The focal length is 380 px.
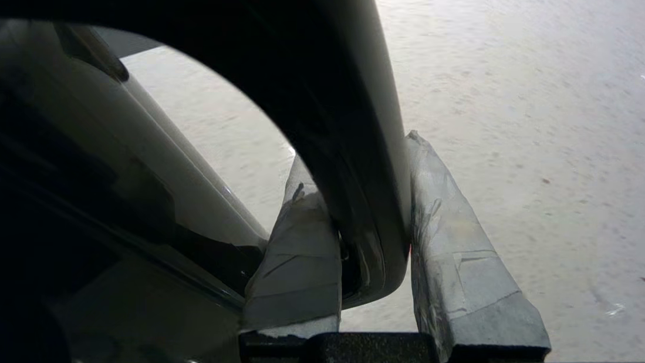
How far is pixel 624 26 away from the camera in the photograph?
1.124 feet

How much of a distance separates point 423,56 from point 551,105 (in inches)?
4.65

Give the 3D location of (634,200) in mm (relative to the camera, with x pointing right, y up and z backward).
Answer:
(223, -13, -261)

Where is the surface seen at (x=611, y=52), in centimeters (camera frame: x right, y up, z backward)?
(26.2, 11.7, -32.9)

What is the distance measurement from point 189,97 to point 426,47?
22.7 centimetres

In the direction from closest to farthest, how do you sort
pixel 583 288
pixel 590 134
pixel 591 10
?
pixel 583 288
pixel 590 134
pixel 591 10

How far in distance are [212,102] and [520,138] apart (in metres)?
0.27

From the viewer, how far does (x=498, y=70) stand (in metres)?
0.33

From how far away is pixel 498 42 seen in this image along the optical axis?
0.35 meters

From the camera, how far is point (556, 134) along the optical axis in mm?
293

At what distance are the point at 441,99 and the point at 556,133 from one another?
0.310 feet

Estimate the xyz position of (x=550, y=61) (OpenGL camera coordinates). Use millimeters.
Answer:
(205, 108, -329)

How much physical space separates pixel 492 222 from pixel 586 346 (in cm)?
9.0

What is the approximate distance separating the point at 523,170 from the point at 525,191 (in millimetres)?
18

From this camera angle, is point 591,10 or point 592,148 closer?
point 592,148

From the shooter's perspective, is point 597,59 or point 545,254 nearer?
point 545,254

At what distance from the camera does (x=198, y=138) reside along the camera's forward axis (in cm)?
33.2

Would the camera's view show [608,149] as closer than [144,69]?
Yes

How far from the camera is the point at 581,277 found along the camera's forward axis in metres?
0.24

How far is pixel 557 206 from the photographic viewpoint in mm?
263

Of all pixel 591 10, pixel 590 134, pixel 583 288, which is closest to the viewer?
pixel 583 288

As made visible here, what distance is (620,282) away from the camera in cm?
23.5

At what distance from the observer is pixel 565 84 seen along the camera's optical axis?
316 millimetres
